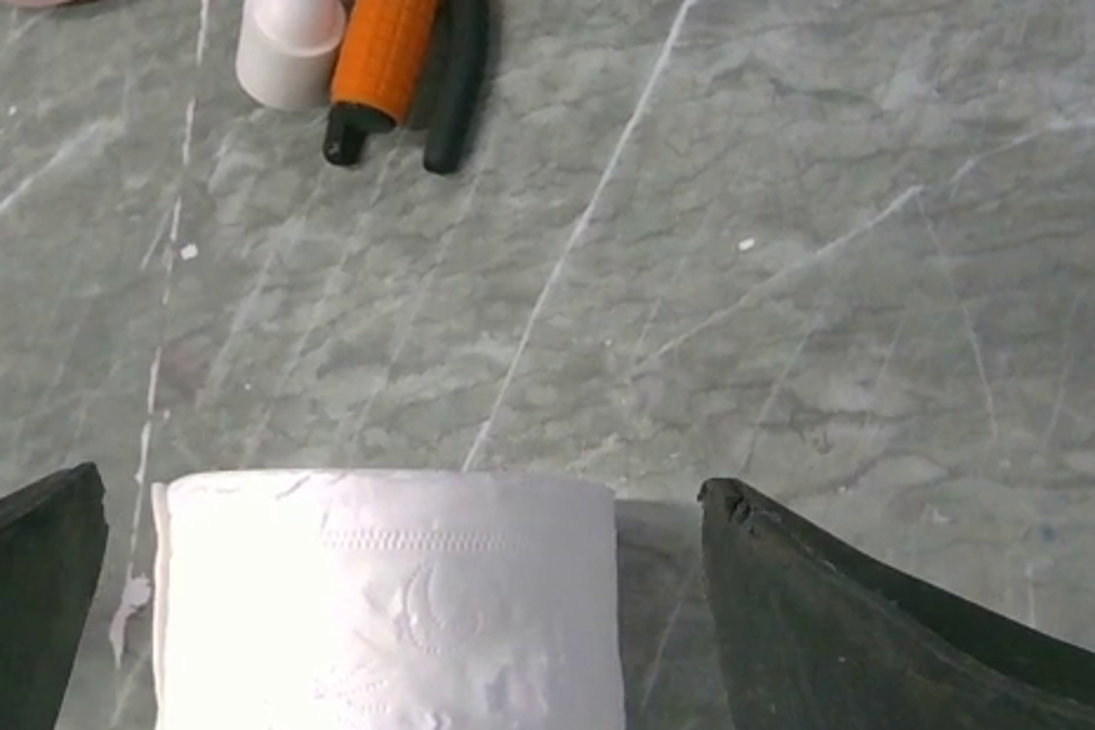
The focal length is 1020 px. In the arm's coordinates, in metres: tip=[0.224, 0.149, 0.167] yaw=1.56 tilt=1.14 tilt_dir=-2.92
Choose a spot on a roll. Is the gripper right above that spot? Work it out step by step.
Roll: pixel (382, 702)
Going straight down, the gripper lands at: (678, 541)
Offset right in the image ≈ -0.033 m
Offset up in the image ≈ -0.035 m
Image right, in the arm's axes = (cos(yaw), sin(yaw)) = (cos(1.56), sin(1.56)) = (0.011, 1.000)
Image up, in the arm's axes = (-sin(yaw), cos(yaw)) = (-1.000, 0.011)
Move = offset right * image right + offset up * image up = -0.033 * (0.011, 1.000) + (-0.035) * (-1.000, 0.011) = (0.035, -0.033) m
Target = tip + move = (0.224, 0.149) + (0.035, -0.033) = (0.259, 0.116) m
Length of the move = sqrt(0.035^2 + (-0.033)^2) = 0.048 m
Lined up (within 0.02 m)? 0.048 >= 0.02, so no
